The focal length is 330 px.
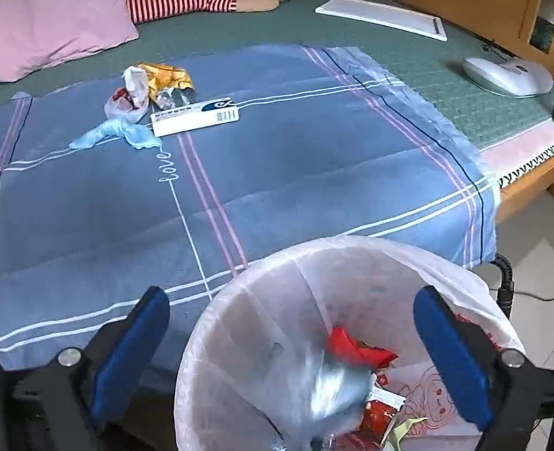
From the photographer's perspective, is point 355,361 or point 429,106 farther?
point 429,106

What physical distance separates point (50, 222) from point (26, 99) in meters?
0.447

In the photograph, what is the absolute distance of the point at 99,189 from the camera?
15.31 inches

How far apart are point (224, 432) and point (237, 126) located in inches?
16.17

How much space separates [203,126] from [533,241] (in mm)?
993

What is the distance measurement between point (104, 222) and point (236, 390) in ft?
0.783

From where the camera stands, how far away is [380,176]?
0.419 meters

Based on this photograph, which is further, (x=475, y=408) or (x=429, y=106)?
(x=429, y=106)

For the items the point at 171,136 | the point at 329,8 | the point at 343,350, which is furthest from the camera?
the point at 329,8

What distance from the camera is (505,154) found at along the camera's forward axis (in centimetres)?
48.9

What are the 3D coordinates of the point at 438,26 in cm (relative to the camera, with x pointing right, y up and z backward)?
(64.9, 79.1, -103.7)

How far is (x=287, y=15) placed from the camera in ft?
3.210

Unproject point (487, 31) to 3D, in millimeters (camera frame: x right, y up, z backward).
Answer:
(865, 785, -983)

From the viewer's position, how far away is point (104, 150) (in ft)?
1.462

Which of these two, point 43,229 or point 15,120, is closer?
point 43,229

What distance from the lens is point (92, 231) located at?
344 millimetres

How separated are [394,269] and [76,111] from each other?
606mm

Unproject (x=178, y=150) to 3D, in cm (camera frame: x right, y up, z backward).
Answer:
(-14.1, 10.5, -44.6)

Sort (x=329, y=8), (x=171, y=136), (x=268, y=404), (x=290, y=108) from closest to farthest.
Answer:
(x=268, y=404), (x=171, y=136), (x=290, y=108), (x=329, y=8)

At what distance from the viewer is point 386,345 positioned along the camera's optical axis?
36.7cm

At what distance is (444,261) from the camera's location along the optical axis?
0.918 feet

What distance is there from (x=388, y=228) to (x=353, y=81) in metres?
0.377

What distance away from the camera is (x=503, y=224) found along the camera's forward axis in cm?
84.7
